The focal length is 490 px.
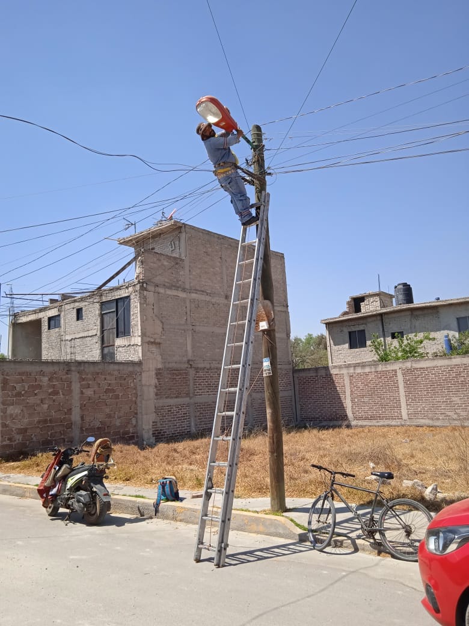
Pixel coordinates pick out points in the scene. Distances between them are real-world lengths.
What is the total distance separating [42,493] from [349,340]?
26887 millimetres

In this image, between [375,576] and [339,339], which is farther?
[339,339]

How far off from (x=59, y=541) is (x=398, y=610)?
4.85 m

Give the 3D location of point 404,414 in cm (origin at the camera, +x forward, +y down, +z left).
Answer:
(2194, 456, -767)

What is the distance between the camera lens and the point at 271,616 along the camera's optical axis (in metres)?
4.39

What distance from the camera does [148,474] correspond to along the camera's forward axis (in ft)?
38.8

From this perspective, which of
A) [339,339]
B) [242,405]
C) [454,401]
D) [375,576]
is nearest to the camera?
[375,576]

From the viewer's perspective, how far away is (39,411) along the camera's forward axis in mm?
15766

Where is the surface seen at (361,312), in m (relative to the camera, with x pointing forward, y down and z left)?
(32.44, -0.02, -8.42)

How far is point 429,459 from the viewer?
12.4 metres

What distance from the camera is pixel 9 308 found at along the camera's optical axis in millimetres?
27547

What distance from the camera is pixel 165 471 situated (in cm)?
1226

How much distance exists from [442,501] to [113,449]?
1115 centimetres

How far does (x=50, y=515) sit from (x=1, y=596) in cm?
402

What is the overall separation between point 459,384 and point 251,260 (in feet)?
53.6

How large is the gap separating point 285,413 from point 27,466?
49.3ft

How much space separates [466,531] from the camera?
3.64 m

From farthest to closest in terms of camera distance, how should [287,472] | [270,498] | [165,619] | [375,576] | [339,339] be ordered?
[339,339] → [287,472] → [270,498] → [375,576] → [165,619]

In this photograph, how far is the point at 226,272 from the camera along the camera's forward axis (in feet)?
79.7

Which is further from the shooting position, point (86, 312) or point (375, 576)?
point (86, 312)

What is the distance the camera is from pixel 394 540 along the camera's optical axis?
6.07 m

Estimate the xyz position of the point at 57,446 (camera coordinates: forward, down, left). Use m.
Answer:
(15.97, 4.36, 5.80)

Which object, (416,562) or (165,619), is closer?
(165,619)
